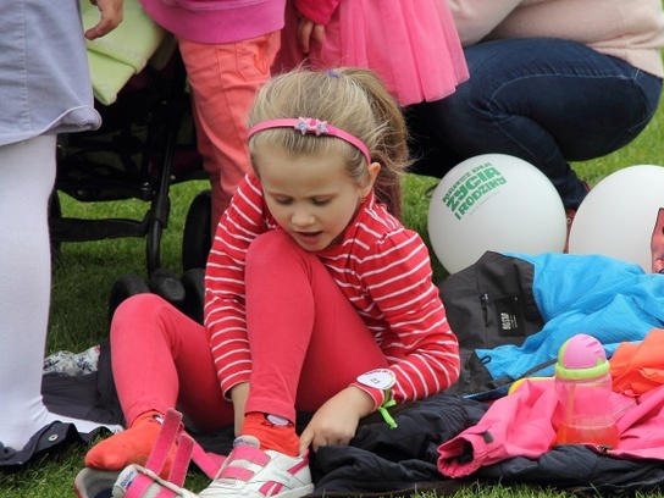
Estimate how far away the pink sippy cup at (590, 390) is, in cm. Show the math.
Edges: (583, 333), (586, 445)
Actual size ~ 24.7 cm
Size in pixels = sqrt((586 - 583)**2 + (445 - 333)**2) = 112 px
Focal length ~ 2480 px
Depth = focal length * actual size / size in pixels = 2480 * 24.7 / 112 = 546.9 cm
